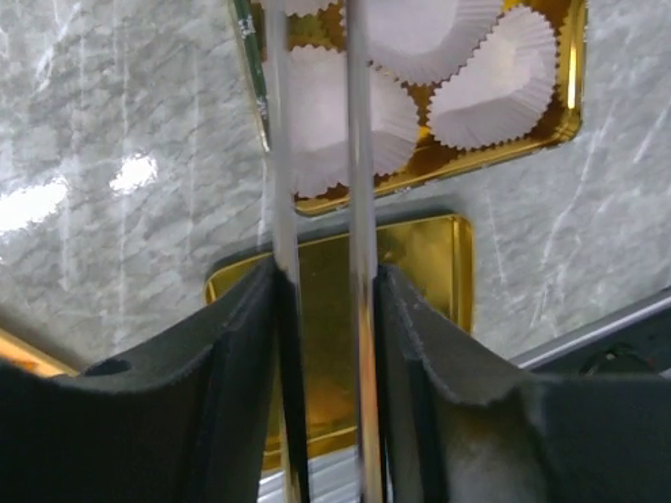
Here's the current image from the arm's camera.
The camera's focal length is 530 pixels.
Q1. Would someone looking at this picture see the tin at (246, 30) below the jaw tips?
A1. No.

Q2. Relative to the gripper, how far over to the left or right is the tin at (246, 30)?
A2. 4.7 cm left.

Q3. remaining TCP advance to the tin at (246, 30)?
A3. About 14.6 cm.

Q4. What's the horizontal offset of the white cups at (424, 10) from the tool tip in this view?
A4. 4.1 cm right.

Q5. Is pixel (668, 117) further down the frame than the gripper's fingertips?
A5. No.

